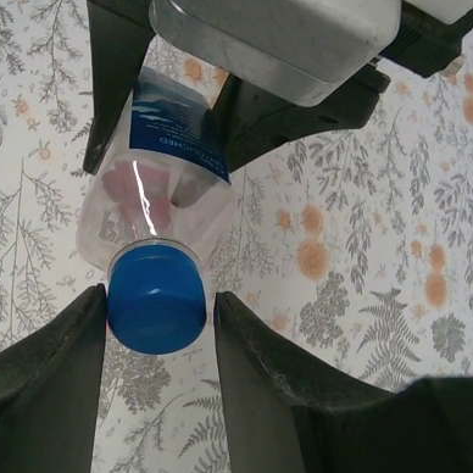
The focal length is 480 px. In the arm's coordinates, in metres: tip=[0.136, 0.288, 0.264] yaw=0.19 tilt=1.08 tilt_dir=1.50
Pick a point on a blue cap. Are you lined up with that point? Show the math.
Blue cap: pixel (156, 299)
Going straight down, the gripper lands at: (160, 301)
Offset right in the picture ≈ -0.005 m
Offset up in the picture ≈ 0.000 m
Picture right, in the arm's axes = (cos(yaw), sin(yaw)) = (cos(0.19), sin(0.19)) = (0.982, 0.189)
Picture up, in the arm's axes = (-sin(yaw), cos(yaw)) = (-0.189, 0.982)
Move = offset right * picture right + offset up * picture up = -0.005 * (0.982, 0.189) + 0.000 * (-0.189, 0.982) = (-0.005, -0.001) m
Target = tip + move = (0.136, 0.288) + (-0.005, -0.001) = (0.131, 0.287) m
Length of the move = sqrt((-0.005)^2 + (-0.001)^2) = 0.005 m
Lined up (within 0.02 m)? 0.005 < 0.02, so yes
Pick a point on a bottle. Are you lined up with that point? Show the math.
Bottle: pixel (159, 205)
Going straight down, the gripper lands at: (160, 301)
Offset right in the picture ≈ 0.003 m
Offset up in the picture ≈ 0.033 m
Picture right, in the arm's axes = (cos(yaw), sin(yaw)) = (cos(0.19), sin(0.19)) = (0.982, 0.189)
Picture up, in the arm's axes = (-sin(yaw), cos(yaw)) = (-0.189, 0.982)
Move = offset right * picture right + offset up * picture up = 0.003 * (0.982, 0.189) + 0.033 * (-0.189, 0.982) = (-0.003, 0.033) m
Target = tip + move = (0.136, 0.288) + (-0.003, 0.033) = (0.133, 0.321) m
Length of the move = sqrt((-0.003)^2 + 0.033^2) = 0.033 m
Lined up (within 0.02 m)? 0.033 >= 0.02, so no
